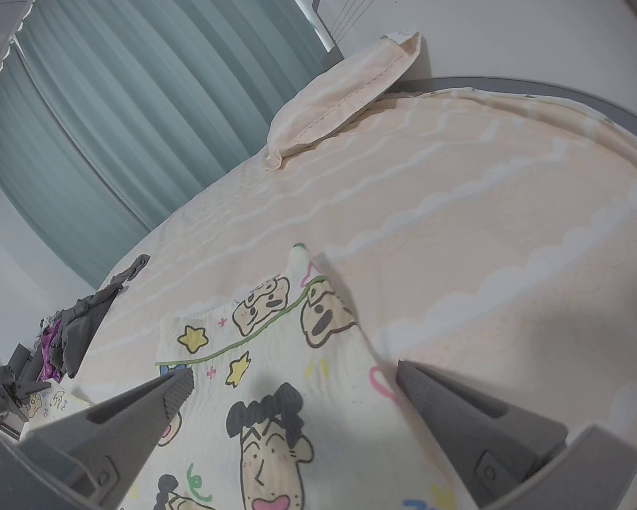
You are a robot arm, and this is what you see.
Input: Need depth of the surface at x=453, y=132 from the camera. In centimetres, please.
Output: 20.4
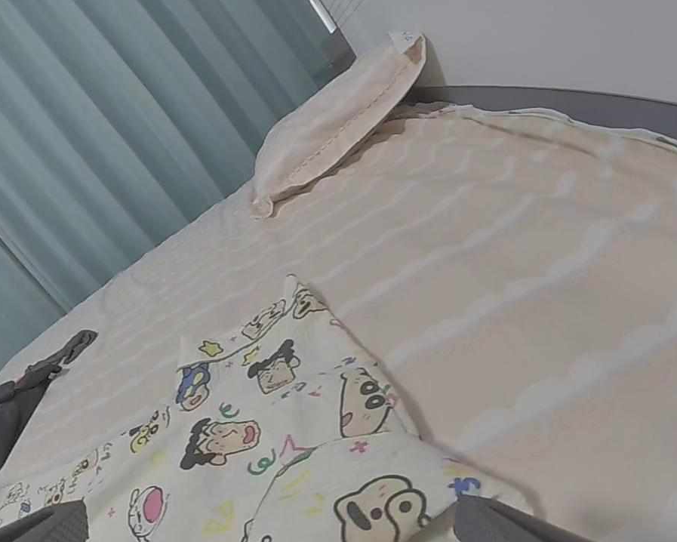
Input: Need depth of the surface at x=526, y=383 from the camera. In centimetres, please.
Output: 18.1
